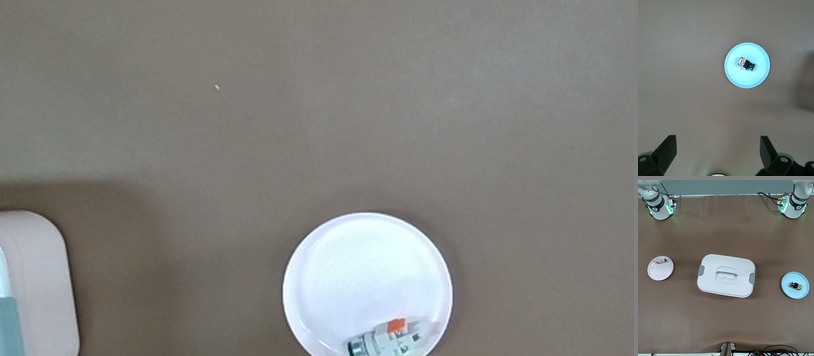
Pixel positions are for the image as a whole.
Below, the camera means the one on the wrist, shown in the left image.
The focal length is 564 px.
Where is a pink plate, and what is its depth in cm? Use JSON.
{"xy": [360, 272], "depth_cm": 61.6}
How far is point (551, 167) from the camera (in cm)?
59.3
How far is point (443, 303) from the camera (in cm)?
61.0
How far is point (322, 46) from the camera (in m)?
0.584
